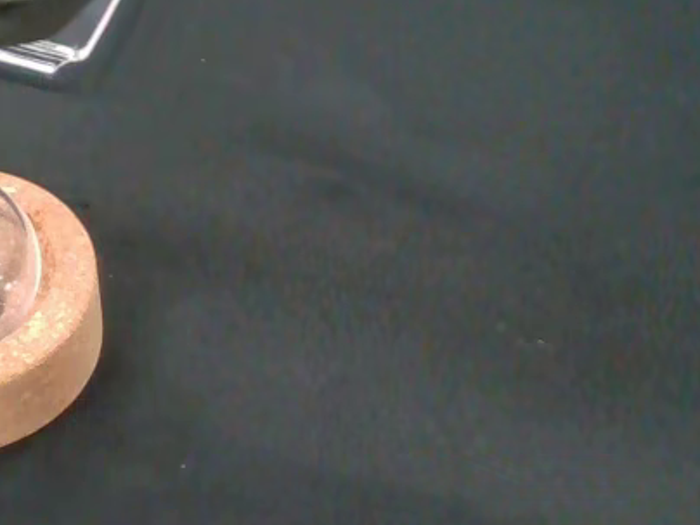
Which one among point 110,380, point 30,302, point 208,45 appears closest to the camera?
point 30,302

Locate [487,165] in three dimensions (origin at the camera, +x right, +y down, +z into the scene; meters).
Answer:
(0.048, -0.034, 0.373)

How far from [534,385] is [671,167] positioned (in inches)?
4.48

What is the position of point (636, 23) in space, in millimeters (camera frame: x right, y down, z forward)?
(113, -95, 435)

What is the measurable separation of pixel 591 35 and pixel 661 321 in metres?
0.14

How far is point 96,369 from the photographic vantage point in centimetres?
30.0

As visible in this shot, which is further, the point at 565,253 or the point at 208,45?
the point at 208,45

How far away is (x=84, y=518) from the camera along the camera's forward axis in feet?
0.89

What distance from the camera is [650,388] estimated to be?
32.1 cm

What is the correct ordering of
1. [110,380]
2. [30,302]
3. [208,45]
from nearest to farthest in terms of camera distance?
[30,302] → [110,380] → [208,45]

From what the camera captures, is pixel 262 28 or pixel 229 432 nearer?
pixel 229 432

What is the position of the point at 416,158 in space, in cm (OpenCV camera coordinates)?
(2.3, -3.6, 37.1)

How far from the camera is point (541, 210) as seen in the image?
1.189 feet

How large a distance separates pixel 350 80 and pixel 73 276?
0.490ft

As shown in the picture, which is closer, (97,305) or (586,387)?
(97,305)

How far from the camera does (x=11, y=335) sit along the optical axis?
0.27 metres

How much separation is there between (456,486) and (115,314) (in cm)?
11.2

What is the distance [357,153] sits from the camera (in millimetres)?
369

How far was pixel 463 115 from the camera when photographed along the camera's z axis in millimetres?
388

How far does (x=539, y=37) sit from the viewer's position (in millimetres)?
422

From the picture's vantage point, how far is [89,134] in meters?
0.36

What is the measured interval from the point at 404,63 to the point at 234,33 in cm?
6.5

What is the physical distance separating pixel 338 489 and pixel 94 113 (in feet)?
0.53
